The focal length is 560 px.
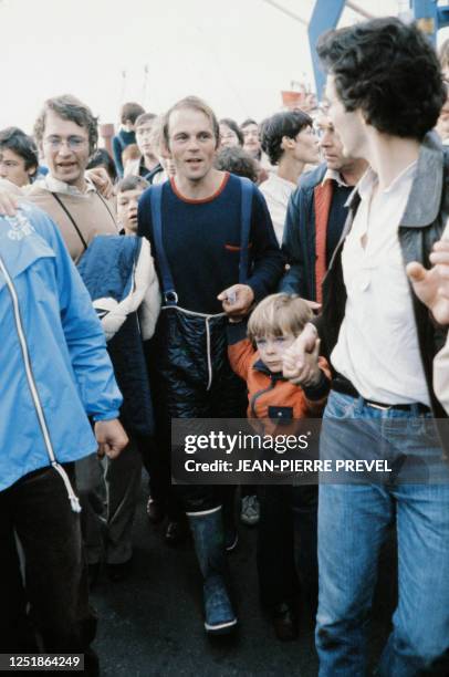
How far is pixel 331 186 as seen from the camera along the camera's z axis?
231 centimetres

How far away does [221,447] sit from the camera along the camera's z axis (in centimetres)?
254

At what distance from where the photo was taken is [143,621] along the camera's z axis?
2.43 metres

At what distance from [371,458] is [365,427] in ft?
0.29

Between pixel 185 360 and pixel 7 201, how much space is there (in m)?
1.02

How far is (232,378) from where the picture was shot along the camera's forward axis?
8.13 ft

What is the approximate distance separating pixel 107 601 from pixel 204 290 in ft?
4.88

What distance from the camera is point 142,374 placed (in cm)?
238

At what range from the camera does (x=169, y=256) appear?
7.74ft

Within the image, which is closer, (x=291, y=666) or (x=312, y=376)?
(x=312, y=376)

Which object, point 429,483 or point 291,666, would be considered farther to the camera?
point 291,666

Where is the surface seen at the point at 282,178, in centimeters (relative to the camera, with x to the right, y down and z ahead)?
(35, -95, 335)

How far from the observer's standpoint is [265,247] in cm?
254

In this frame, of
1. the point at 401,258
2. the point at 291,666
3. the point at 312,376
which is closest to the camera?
the point at 401,258

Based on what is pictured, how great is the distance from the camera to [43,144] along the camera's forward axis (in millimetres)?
2488

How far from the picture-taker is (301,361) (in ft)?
5.57

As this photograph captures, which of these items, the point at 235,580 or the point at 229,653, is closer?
the point at 229,653

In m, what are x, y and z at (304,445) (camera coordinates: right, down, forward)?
(0.31, 0.41, 2.17)

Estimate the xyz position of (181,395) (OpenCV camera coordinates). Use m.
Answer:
(-0.18, 0.24, 2.40)

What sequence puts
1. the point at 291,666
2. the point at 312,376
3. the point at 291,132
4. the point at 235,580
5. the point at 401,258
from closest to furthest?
the point at 401,258, the point at 312,376, the point at 291,666, the point at 235,580, the point at 291,132

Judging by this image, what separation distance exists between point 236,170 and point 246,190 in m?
1.00

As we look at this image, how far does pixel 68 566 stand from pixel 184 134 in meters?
1.70

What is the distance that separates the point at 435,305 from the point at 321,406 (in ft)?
2.93
